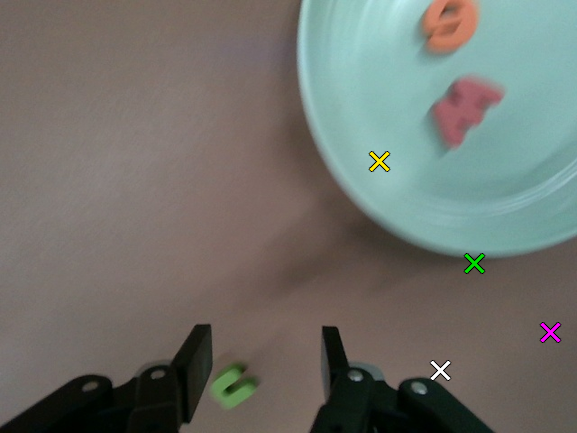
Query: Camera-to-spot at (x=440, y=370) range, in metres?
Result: 0.229
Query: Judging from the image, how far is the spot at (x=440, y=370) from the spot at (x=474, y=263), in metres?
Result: 0.076
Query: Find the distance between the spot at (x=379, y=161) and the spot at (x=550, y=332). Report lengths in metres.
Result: 0.163
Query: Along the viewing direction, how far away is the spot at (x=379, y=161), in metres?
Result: 0.186
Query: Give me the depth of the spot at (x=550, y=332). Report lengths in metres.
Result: 0.222
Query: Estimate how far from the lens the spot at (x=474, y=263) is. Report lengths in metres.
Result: 0.211
